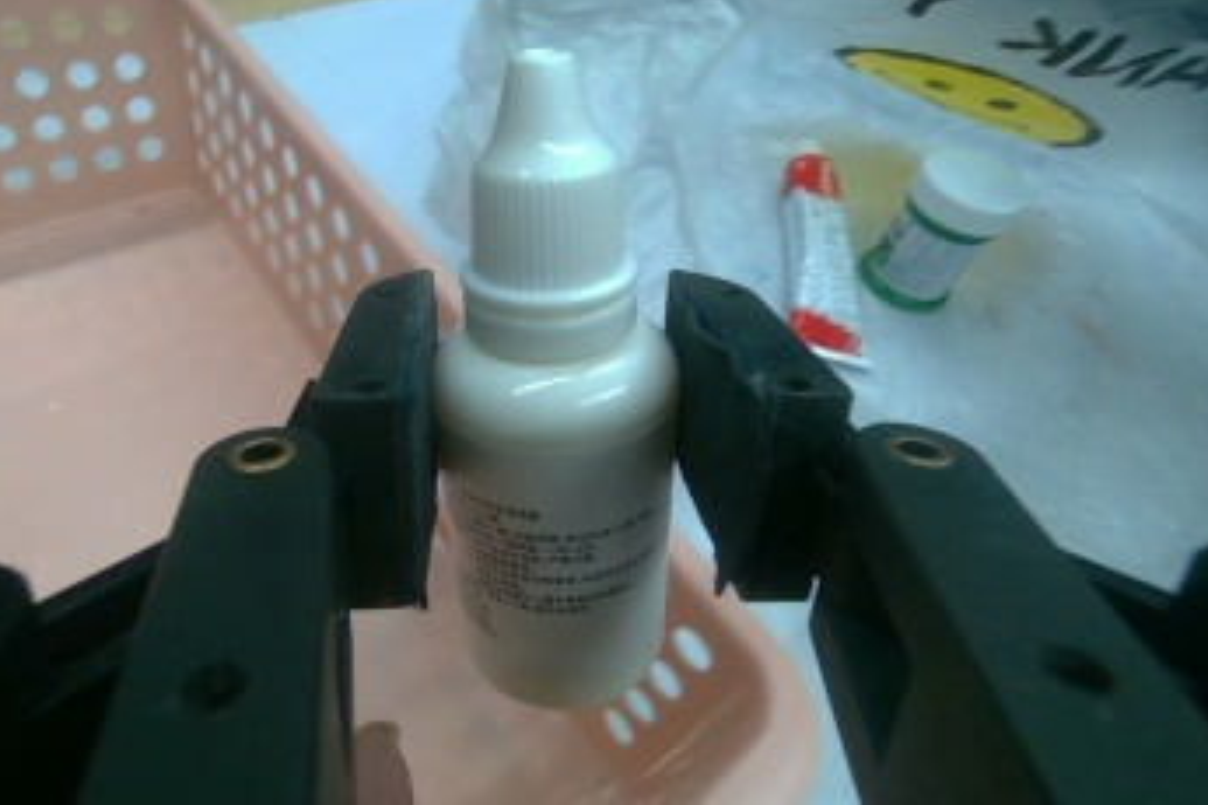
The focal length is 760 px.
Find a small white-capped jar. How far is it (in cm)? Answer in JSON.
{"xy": [940, 229], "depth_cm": 29.2}
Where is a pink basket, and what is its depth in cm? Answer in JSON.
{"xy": [33, 400], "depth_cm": 23.0}
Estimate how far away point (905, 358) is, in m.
0.299
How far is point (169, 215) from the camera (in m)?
0.286
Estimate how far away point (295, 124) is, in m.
0.202
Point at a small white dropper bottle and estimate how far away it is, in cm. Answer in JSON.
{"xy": [551, 386], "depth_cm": 9.4}
